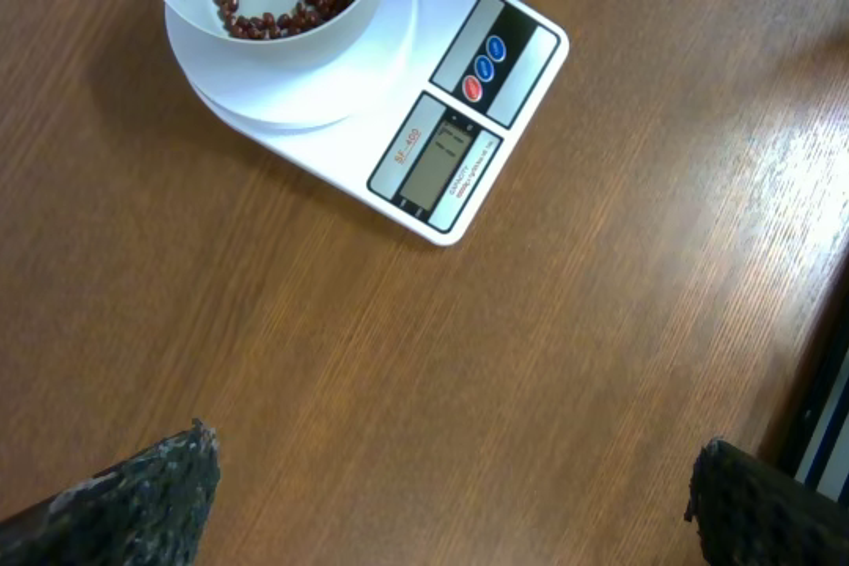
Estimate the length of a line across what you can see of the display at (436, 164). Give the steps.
Actual size ≈ 5.1 cm
Edges: (415, 202), (458, 127)
Size in the image = √((458 - 415)² + (202 - 127)²) = 86 px
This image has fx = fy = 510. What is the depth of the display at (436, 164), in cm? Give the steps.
Distance = focal length × actual size / size in the image = 510 × 5.1 / 86 = 30.2 cm
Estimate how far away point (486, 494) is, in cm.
29.7
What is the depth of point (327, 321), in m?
0.31
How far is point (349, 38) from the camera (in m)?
0.27
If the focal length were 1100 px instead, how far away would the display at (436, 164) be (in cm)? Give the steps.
Distance = focal length × actual size / size in the image = 1100 × 5.1 / 86 = 65.2 cm
